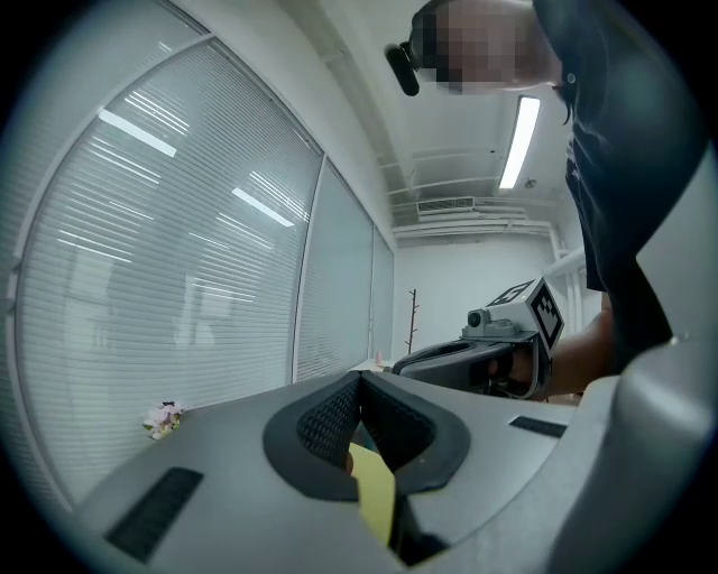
Question: So is the point at (x=471, y=221) further from the camera than 5 m, would you say? True or false?
Answer: false

Question: What is the depth value of the point at (x=454, y=205)? I need it in m. A rough figure will do.
Answer: ~2.2 m

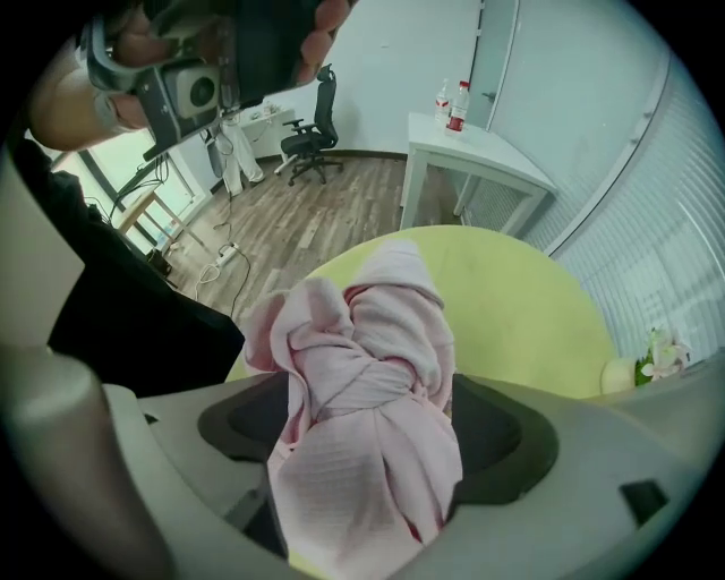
Question: So is the point at (x=205, y=286) further from the camera than 0.5 m, would you say? True or false?
Answer: true

Question: What is the depth value of the point at (x=298, y=232)? I need it in m. A rough figure will do.
Answer: ~1.3 m

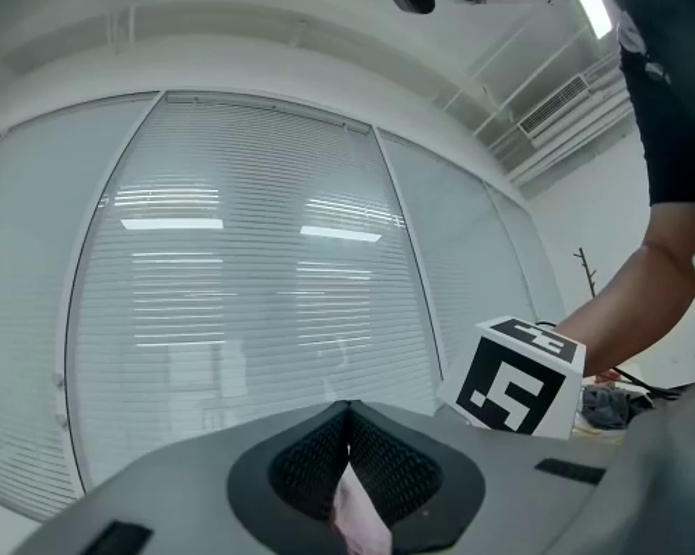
Question: So is the point at (x=256, y=234) further from the camera than 0.3 m, would you say? True or false?
Answer: true

Question: What is the depth value of the point at (x=350, y=193)? I need it in m. A rough figure will do.
Answer: ~0.8 m

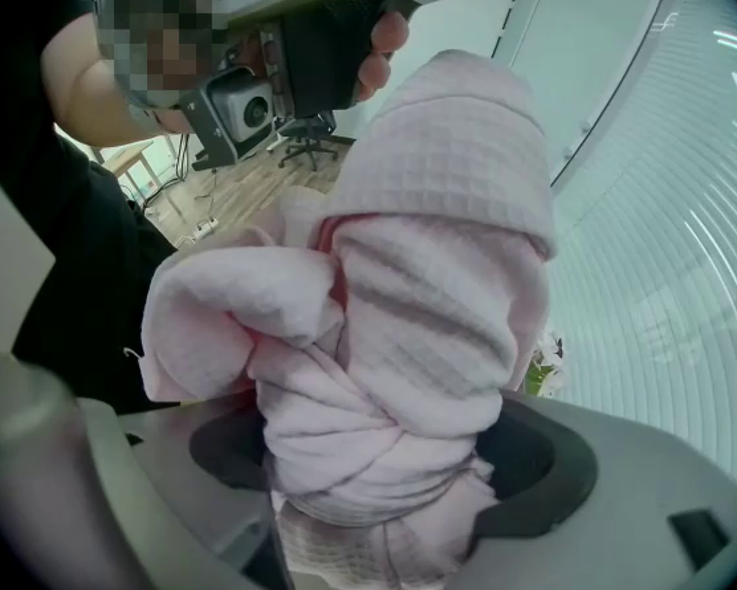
Question: So is the point at (x=226, y=171) further from the camera than 4 m, would you say? True or false?
Answer: false

Question: What is the depth value of the point at (x=240, y=208)? I need it in m. A rough figure will do.
Answer: ~1.5 m

